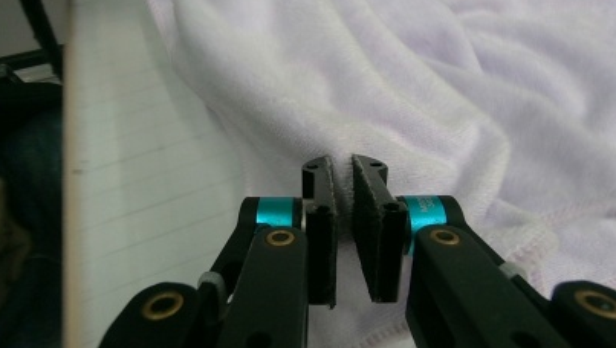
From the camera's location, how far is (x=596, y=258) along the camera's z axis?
161mm

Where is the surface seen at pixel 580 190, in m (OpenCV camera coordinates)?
(0.146, 0.009, 0.178)

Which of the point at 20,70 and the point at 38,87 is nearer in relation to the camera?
the point at 38,87

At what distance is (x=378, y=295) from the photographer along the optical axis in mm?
82

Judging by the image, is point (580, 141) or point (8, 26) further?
point (8, 26)

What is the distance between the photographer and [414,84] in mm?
180

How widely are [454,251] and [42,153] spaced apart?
1.258 ft

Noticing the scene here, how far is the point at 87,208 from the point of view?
0.596 ft

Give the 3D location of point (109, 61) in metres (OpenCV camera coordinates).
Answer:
(-0.152, -0.086, 0.252)

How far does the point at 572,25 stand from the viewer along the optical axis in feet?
0.85

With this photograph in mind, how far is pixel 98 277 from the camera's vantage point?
0.527 feet

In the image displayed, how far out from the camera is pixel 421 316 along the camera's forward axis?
0.07m

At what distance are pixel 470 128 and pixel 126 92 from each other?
223 mm

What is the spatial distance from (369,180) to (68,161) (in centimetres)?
19.6

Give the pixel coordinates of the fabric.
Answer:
[411,104]

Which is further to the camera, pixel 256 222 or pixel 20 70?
pixel 20 70

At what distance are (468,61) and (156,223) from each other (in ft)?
0.71

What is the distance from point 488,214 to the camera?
0.516 feet
